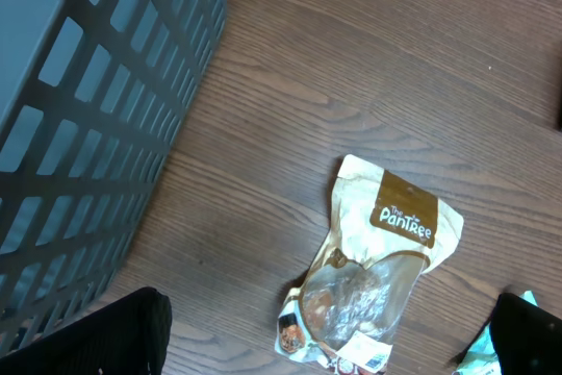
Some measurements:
how far the tan snack bag at (381, 262) from gripper fingers
Use centimeters. Number only.
25.2

Robot: what's my move to the grey lattice basket at (89, 136) in my own frame, on all axes? Use centimeters.
12.6 left, 1.9 up, 10.1 forward

